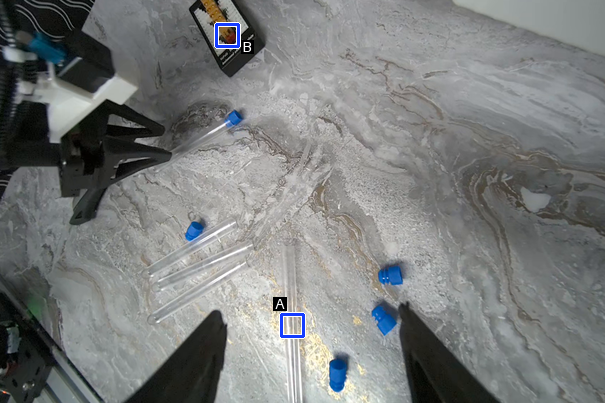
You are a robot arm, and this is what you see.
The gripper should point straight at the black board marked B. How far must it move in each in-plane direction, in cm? Left 12.4cm / up 11.7cm.
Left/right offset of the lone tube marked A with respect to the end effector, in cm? Left 2.5cm.
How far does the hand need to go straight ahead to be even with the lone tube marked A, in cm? 10.2cm.
